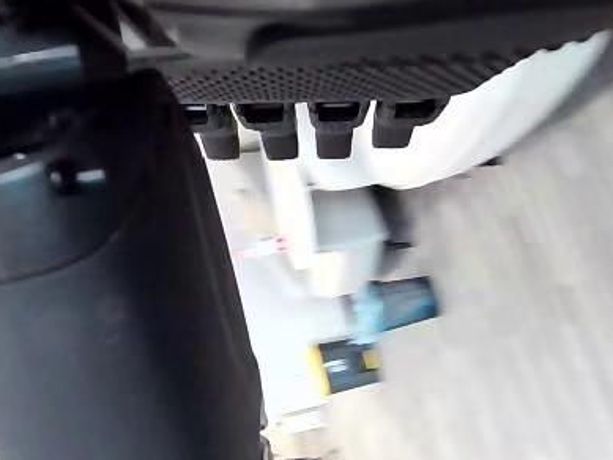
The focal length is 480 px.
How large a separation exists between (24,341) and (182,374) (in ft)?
0.063

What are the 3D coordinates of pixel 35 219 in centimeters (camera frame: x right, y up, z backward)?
(-2.8, 0.1, -4.8)

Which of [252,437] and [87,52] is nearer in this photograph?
[87,52]

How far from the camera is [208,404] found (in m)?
0.065

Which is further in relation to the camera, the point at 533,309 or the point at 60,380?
the point at 533,309

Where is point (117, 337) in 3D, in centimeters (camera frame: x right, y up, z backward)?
(-2.2, -1.3, -5.5)

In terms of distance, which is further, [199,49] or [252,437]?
[252,437]

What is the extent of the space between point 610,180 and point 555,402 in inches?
24.01

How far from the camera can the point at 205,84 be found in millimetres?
71

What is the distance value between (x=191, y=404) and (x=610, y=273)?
43.22 inches

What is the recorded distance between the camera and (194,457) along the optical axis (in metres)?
0.064

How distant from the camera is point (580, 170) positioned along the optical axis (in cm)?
98.4

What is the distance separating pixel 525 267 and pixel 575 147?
0.352 metres

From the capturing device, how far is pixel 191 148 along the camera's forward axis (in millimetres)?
64

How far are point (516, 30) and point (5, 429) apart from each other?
7.4 centimetres

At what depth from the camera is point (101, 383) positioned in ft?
0.183

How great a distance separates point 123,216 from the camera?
0.053 m

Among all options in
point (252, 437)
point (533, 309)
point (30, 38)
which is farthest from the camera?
point (533, 309)

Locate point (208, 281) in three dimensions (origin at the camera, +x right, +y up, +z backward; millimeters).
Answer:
(-14, -7, -65)

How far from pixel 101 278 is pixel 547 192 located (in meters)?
1.180

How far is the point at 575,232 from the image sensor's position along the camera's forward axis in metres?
1.032

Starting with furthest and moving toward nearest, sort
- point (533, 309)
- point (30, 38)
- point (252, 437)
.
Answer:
point (533, 309) > point (252, 437) > point (30, 38)

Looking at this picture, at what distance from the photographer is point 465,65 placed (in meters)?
0.064
